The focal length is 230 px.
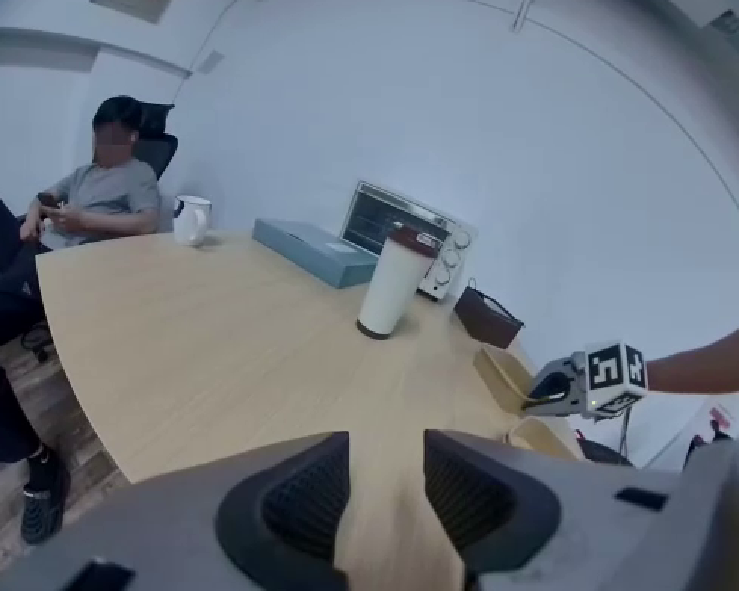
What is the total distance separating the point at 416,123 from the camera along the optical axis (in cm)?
82.8

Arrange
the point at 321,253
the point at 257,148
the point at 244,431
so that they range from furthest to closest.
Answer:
the point at 257,148
the point at 321,253
the point at 244,431

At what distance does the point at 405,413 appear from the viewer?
0.822 ft

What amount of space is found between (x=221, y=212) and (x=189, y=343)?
1389 millimetres

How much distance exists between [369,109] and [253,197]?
0.75m

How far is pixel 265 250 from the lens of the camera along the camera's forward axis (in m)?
0.56

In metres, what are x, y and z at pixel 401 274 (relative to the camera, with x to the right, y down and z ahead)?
(0.047, -0.032, 0.339)

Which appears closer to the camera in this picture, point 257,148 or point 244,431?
point 244,431

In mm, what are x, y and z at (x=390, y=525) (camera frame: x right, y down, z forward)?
(14, 180, 127)

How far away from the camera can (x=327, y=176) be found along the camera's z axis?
99.8 centimetres

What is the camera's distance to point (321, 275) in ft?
1.73

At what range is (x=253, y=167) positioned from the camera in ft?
3.68

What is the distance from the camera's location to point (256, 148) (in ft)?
3.59

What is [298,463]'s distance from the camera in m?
0.07

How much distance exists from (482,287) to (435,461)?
91.7 centimetres

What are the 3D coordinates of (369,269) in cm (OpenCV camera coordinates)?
(0.0, -7.1, 62.2)

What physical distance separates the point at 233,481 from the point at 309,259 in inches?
20.28

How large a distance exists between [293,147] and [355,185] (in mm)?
601

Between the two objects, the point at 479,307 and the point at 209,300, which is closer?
the point at 209,300

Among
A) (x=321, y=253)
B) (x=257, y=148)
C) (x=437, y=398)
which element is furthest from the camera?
(x=257, y=148)

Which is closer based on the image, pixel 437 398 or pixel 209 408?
pixel 209 408

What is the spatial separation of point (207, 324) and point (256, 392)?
0.12 metres

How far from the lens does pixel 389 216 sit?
71.0 cm
